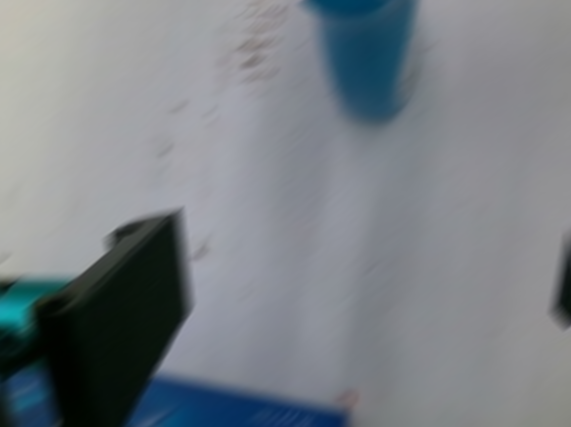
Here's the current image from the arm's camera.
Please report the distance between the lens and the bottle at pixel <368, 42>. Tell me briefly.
Approximately 17.5cm.
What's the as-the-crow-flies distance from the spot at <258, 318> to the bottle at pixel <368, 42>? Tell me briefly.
Around 19.1cm.
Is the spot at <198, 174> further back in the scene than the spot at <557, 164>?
Yes
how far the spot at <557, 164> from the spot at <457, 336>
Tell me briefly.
roughly 12.2cm
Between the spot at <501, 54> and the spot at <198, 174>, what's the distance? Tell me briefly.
Just about 21.3cm.
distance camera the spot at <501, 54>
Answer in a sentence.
It's roughly 27.3cm from the lens.
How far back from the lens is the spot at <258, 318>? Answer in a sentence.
The camera is 30.0cm from the spot at <258, 318>.
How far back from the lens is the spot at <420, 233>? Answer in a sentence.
The spot at <420, 233> sits about 27.7cm away.
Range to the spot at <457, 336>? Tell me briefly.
Somewhere near 26.7cm.
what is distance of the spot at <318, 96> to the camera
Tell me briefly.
Depth: 30.1cm.
